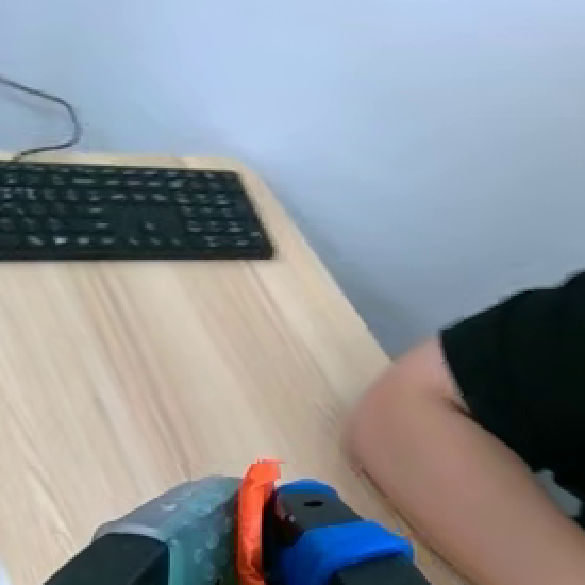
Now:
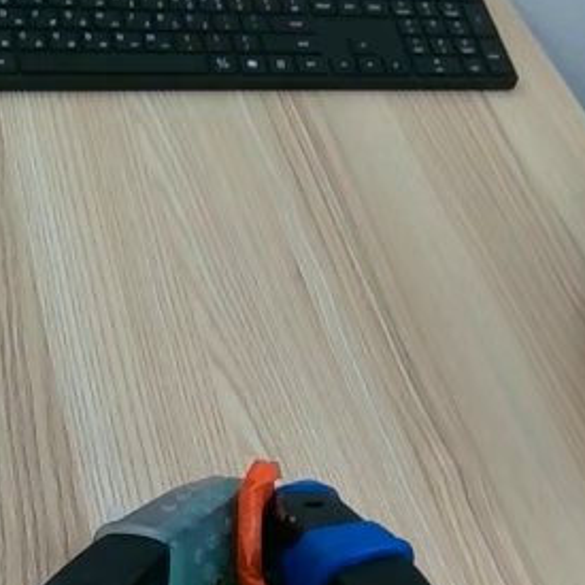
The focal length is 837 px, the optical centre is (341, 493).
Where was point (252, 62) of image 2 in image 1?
[59, 239]
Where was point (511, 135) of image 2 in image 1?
[271, 292]
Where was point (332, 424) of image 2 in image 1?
[125, 512]
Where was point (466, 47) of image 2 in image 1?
[234, 227]
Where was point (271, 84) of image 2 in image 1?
[75, 255]
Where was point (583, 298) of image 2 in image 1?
[326, 413]
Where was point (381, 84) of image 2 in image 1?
[166, 255]
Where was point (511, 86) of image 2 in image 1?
[270, 256]
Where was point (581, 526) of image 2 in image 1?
hidden
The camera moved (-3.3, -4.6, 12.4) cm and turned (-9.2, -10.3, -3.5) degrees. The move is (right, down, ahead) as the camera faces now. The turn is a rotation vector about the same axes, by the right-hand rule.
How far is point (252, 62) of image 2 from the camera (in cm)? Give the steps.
In image 1: (59, 239)
Lens distortion: small
Without the rotation = (59, 239) rotated by (9.2, 10.3, 3.5) degrees = (226, 85)
Parallax in x = 226 − 252 = -26 px
Pixels from centre = 226 − 341 = -115 px
Depth = (focal length × move right − pixels from centre × move ahead) ÷ parallax = (837 × (-3.3) − (-115) × 12.4) ÷ (-26) = (-2762.1 − (-1426)) ÷ (-26) = -1336.1 ÷ (-26) = 51.4 cm
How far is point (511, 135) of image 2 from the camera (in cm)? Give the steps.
In image 1: (271, 292)
Lens distortion: small
Without the rotation = (271, 292) rotated by (9.2, 10.3, 3.5) degrees = (440, 142)
Parallax in x = 440 − 511 = -71 px
Pixels from centre = 440 − 341 = 99 px
Depth = (focal length × move right − pixels from centre × move ahead) ÷ parallax = (837 × (-3.3) − 99 × 12.4) ÷ (-71) = (-2762.1 − 1227.6) ÷ (-71) = -3989.7 ÷ (-71) = 56.2 cm
